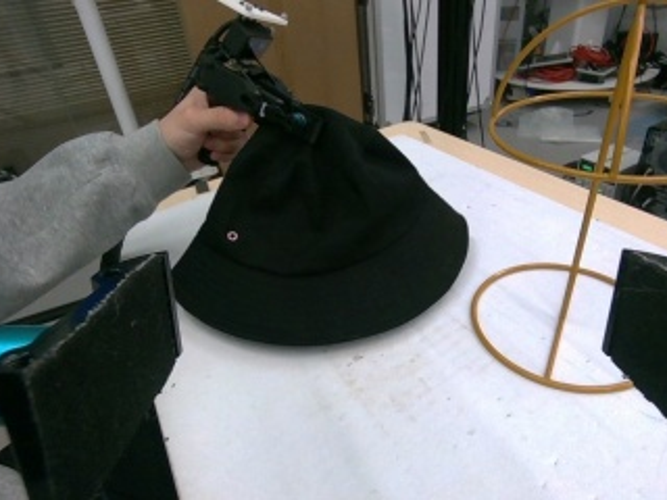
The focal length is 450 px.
Q1. Which is the closer of the two, pixel (574, 144) or the hat at (326, 232)?
A1. the hat at (326, 232)

Q2. Give me the range from the camera to pixel (520, 251). Roughly is fine. Spell it out.
A2. forty-nine centimetres

Q3. depth of pixel (9, 55)
Roughly is fine. Spell it out.
A3. two hundred nineteen centimetres

Q4. What distance is pixel (463, 267) from the camera at? Roughly is fine. Spell it out.
A4. forty-eight centimetres

Q5. Report the depth value at pixel (255, 465). Roughly is fine. Spell it out.
A5. thirty-two centimetres

Q6. What depth does the camera see pixel (249, 44) at? Roughly is fine. Spell it out.
A6. forty-two centimetres

Q7. Give the depth of pixel (174, 388) relative to the camera. Roughly is fine. Spell it out.
A7. thirty-eight centimetres

